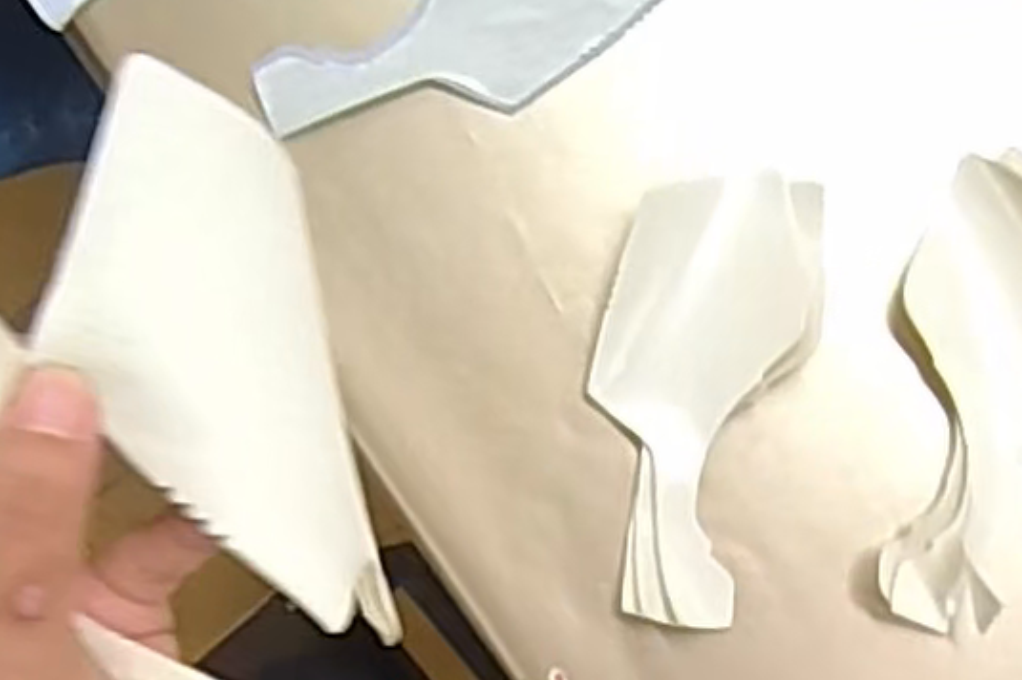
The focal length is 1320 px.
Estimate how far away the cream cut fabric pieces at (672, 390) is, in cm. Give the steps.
Opposite edges: (755, 170), (629, 617)
Physical span ≈ 18.7 cm
Span in the image = √((755 − 629)² + (617 − 170)²) = 464 px
Depth = focal length × physical span / span in the image = 1320 × 18.7 / 464 = 53.2 cm
